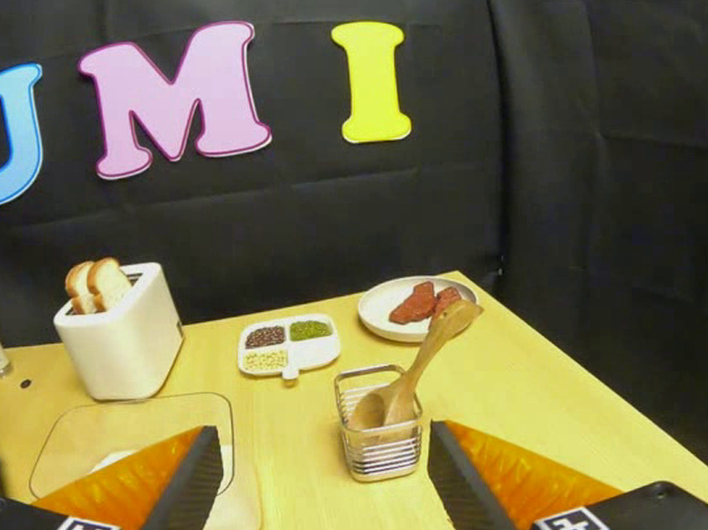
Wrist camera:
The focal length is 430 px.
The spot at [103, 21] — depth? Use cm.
56.9 cm

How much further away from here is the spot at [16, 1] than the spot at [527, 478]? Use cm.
36.2 cm

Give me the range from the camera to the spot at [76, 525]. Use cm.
6.0 cm

